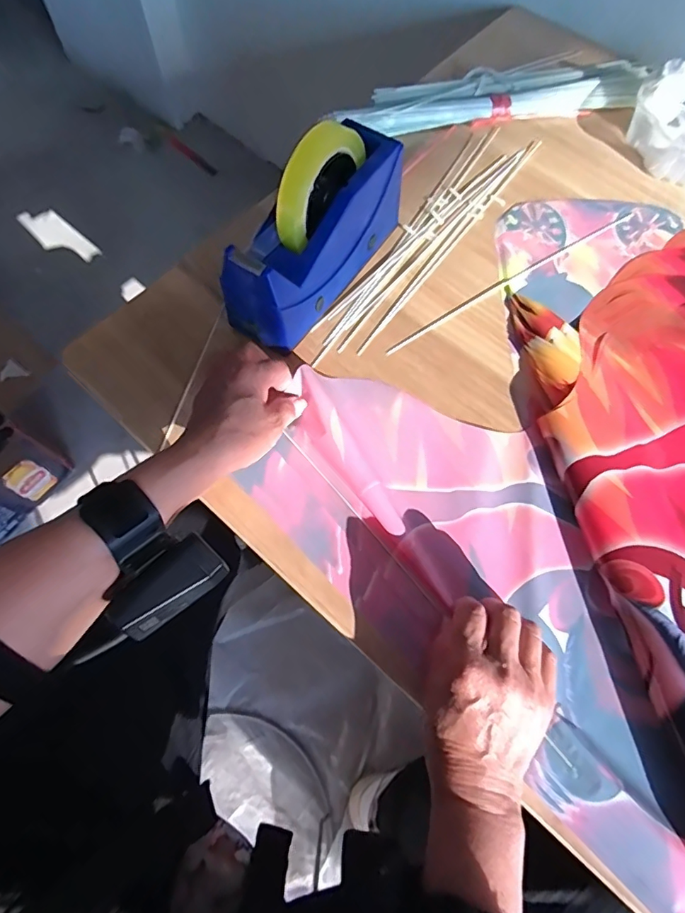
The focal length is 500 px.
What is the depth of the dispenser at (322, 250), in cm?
44.4
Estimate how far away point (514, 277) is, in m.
0.507
